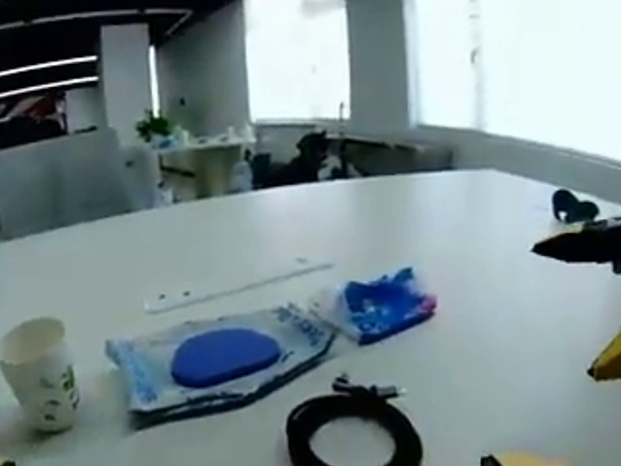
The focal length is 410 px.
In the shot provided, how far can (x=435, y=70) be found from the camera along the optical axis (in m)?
2.70

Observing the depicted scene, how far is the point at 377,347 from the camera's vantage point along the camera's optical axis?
0.41 meters

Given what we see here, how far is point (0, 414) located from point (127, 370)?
5.50 inches

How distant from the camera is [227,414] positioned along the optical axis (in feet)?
1.01

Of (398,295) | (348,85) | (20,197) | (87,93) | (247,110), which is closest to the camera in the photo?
(398,295)

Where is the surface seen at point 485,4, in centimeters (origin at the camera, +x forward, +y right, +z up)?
(224.5, 122.4, 154.0)

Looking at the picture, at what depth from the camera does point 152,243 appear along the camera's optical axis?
0.75m

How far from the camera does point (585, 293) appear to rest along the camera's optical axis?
0.56m

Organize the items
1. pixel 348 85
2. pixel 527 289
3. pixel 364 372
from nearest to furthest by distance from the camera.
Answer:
1. pixel 364 372
2. pixel 527 289
3. pixel 348 85

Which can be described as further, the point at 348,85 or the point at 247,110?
the point at 247,110

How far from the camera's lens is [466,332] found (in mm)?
448

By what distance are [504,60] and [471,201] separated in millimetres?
1683

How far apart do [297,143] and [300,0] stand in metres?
1.80

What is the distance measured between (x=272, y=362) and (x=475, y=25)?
277.2cm

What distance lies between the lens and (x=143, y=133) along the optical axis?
348.3 cm

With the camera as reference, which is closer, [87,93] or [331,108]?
[331,108]

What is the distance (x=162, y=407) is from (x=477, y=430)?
26.5 cm

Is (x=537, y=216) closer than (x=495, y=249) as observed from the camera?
No

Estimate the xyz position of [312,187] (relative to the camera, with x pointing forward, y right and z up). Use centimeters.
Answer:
(127.5, 0.8, 14.1)

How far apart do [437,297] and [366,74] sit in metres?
2.95

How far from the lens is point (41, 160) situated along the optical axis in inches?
41.59

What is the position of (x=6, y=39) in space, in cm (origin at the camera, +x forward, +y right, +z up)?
(381.4, -374.3, 277.5)

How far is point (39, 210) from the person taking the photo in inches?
41.05
